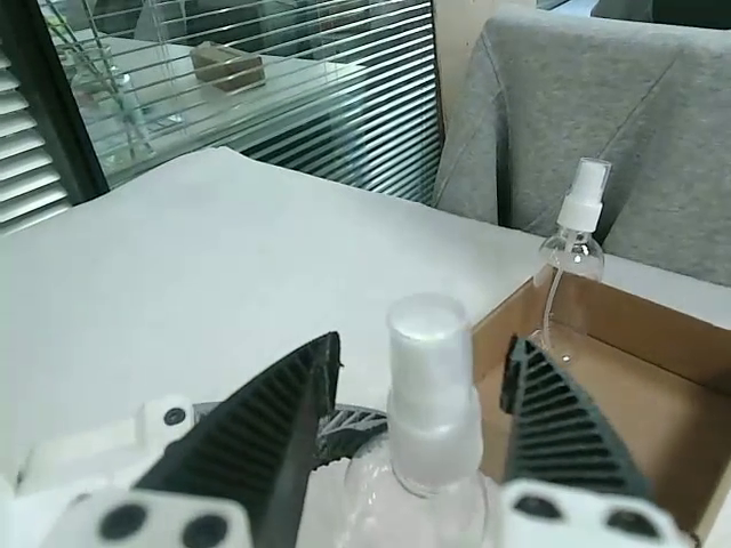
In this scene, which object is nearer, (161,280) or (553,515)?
(553,515)

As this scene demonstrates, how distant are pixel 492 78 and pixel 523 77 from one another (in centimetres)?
3.6

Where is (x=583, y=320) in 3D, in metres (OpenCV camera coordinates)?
(0.170, 0.038, 0.424)

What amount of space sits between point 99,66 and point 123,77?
0.038 m

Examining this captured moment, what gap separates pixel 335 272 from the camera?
0.535 metres

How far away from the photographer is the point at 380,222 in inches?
24.13

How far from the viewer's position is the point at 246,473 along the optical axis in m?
0.087

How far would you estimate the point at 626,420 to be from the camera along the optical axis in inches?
14.79

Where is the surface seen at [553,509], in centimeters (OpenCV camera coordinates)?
(2.5, 3.4, 7.4)

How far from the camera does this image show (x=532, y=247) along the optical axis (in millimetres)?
563

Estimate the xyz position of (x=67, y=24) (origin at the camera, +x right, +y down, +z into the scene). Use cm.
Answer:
(-41.6, -33.7, 69.3)

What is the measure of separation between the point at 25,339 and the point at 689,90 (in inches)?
23.98

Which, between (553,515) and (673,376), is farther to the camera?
(673,376)

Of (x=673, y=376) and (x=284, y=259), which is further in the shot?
(x=284, y=259)

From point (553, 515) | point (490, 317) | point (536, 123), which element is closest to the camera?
point (553, 515)

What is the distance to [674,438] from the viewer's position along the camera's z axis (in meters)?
0.362

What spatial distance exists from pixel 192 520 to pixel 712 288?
55.1cm

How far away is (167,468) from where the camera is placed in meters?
0.084

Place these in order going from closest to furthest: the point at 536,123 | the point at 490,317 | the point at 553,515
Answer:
1. the point at 553,515
2. the point at 490,317
3. the point at 536,123

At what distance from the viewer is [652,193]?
18.91 inches

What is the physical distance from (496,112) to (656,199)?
183mm

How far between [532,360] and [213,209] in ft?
1.960

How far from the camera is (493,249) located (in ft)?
1.836
